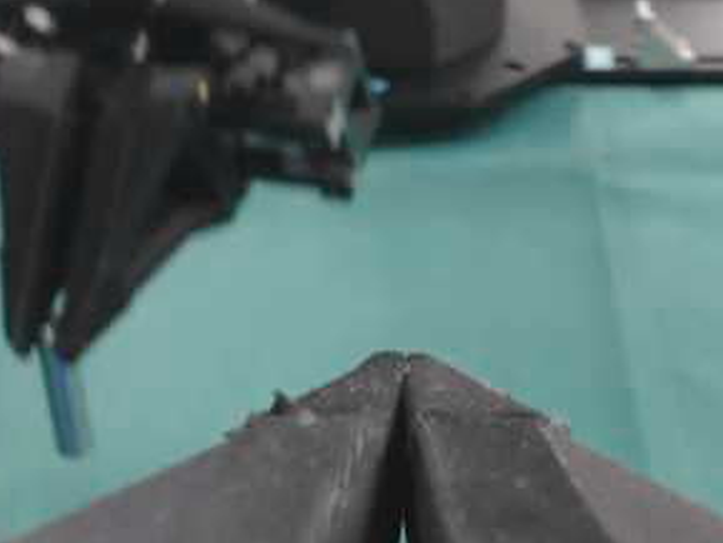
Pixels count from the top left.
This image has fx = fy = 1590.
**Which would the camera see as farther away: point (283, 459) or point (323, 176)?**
Point (323, 176)

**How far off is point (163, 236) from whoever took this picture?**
15.4in

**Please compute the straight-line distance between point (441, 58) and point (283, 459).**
23.8in

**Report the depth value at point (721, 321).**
22.4in

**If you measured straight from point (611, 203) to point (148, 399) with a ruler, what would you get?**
8.1in

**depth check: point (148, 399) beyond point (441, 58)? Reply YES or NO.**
NO

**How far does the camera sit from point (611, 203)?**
24.8in

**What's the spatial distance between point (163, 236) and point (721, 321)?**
10.0in

